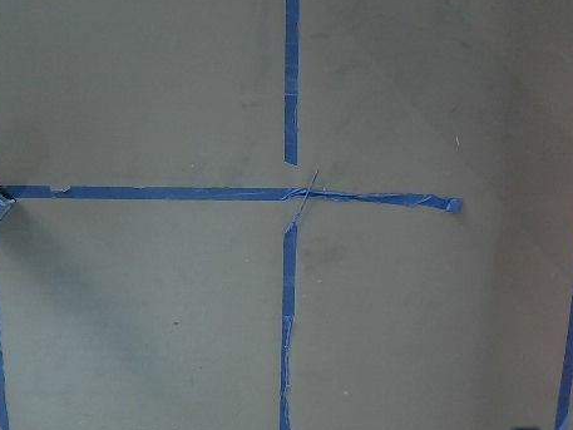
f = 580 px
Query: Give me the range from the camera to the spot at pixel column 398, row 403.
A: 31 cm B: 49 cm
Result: B: 49 cm
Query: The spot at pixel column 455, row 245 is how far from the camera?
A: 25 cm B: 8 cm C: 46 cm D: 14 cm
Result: C: 46 cm
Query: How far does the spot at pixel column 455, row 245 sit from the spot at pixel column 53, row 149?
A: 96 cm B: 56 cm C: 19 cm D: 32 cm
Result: D: 32 cm
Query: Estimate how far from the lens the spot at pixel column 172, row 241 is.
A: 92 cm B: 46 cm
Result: B: 46 cm
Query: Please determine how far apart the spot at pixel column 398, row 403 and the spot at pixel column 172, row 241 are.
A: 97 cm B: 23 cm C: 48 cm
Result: B: 23 cm
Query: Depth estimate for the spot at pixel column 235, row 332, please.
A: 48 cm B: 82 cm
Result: A: 48 cm
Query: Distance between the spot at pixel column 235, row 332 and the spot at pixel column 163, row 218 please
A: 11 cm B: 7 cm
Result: A: 11 cm
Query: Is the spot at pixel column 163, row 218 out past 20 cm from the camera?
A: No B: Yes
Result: B: Yes
